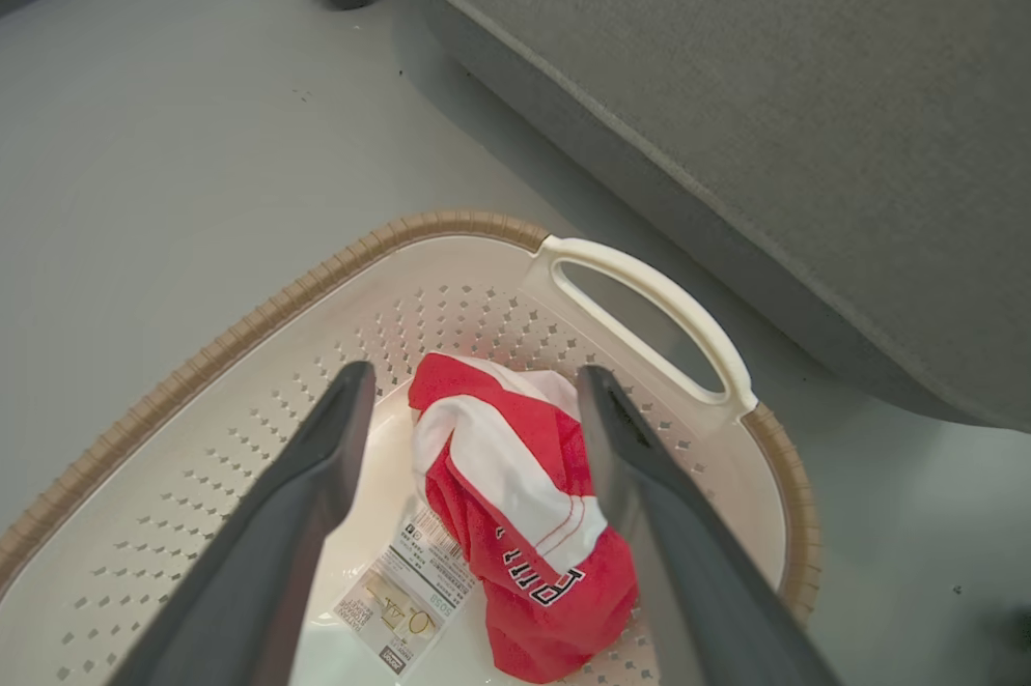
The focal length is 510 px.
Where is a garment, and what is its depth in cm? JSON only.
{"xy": [522, 503], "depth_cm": 22.9}
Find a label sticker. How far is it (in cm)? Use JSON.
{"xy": [406, 596], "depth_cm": 30.5}
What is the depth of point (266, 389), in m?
0.223
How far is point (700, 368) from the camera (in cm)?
38.8
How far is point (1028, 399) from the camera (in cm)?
24.6
